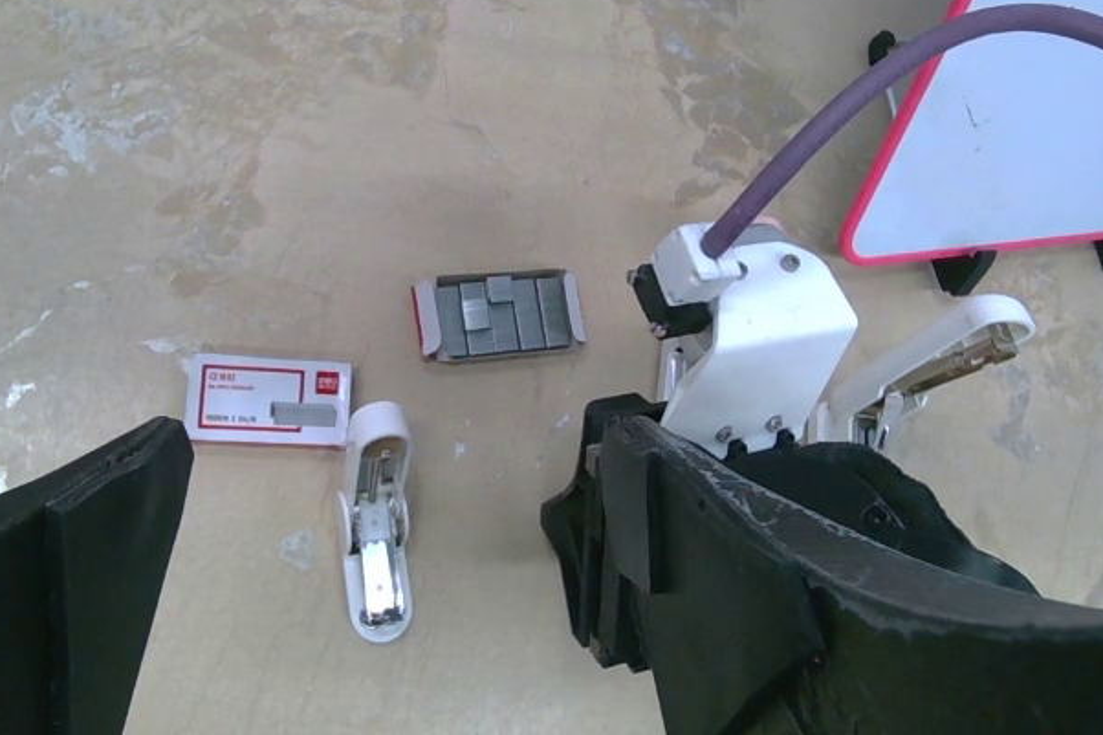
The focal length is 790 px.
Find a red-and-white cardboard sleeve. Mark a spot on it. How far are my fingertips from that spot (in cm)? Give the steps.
Where the fingertips would meet: at (404, 436), depth ≈ 14.8 cm
Red-and-white cardboard sleeve: at (268, 400), depth ≈ 33.5 cm
Ahead = object depth − fingertip depth = 33.5 − 14.8 = 18.7 cm
Right of the fingertips ≈ -6.8 cm
Down from the fingertips ≈ 1.7 cm
Straight-line distance = √(ahead² + right² + down²) = √(18.7² + (-6.8)² + 1.7²) = 20.0 cm
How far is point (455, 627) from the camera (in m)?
0.352
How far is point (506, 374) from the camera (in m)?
0.384
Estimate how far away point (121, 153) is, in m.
0.356
